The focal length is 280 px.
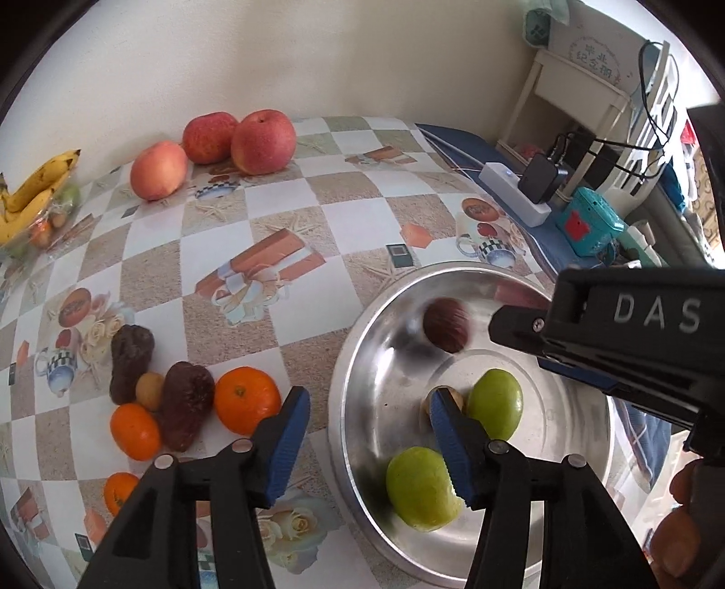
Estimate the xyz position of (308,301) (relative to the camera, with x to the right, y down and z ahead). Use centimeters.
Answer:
(-4.2, -1.3, 19.9)

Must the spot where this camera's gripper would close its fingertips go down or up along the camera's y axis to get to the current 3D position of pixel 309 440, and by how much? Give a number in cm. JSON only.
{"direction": "down", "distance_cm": 3.8}

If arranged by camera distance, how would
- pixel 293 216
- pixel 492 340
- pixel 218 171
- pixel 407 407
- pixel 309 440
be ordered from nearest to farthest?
pixel 492 340, pixel 309 440, pixel 407 407, pixel 293 216, pixel 218 171

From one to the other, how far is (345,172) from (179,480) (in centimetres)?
31.3

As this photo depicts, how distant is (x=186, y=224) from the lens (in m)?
0.209

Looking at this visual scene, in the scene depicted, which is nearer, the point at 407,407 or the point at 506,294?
the point at 407,407

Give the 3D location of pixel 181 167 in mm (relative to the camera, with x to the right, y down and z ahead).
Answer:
(-204, -166, 223)

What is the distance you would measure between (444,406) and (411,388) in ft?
0.276

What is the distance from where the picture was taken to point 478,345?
20.7 centimetres

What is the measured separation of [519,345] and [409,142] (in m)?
0.380

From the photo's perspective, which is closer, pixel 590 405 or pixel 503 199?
pixel 590 405

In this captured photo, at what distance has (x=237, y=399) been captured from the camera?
0.129m

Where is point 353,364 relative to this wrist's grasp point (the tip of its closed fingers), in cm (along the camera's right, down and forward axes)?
(-0.7, -1.0, 2.0)

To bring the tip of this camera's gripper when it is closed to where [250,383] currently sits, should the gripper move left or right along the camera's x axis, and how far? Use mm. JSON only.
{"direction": "left", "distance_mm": 61}

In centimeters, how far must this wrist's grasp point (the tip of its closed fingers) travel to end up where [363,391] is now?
3.3

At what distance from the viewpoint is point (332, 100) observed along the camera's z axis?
0.350 metres

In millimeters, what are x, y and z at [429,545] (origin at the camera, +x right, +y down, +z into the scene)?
(37, 133, 120)

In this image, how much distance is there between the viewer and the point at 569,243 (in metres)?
0.326

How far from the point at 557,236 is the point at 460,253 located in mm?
208

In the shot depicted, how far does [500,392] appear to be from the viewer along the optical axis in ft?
0.500

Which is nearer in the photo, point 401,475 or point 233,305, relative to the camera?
point 401,475

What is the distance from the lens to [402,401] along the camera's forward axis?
0.577 ft

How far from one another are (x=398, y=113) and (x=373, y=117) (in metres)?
0.074

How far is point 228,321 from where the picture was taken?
0.589 feet

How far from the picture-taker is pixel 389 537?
0.351 ft

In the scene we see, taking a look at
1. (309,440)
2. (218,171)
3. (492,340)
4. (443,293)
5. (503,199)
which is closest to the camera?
(492,340)

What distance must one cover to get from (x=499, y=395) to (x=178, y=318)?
0.226m
